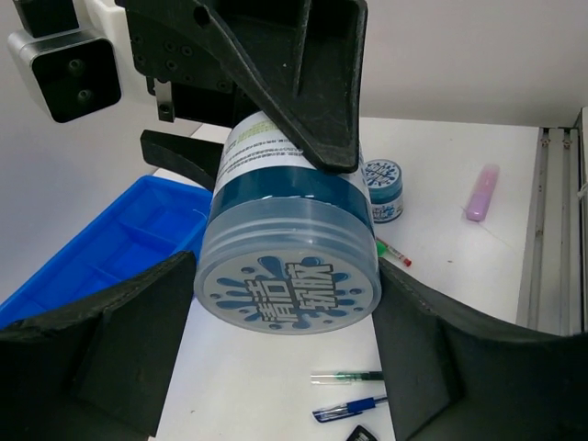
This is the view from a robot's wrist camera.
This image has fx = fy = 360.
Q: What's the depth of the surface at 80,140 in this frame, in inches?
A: 24.7 inches.
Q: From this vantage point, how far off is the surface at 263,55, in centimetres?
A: 13.6 centimetres.
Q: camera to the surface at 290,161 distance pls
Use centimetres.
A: 11.9 centimetres.
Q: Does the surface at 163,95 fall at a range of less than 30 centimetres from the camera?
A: Yes.
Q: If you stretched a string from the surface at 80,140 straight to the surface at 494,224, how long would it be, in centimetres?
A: 68.0 centimetres.
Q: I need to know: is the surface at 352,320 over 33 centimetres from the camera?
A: No.
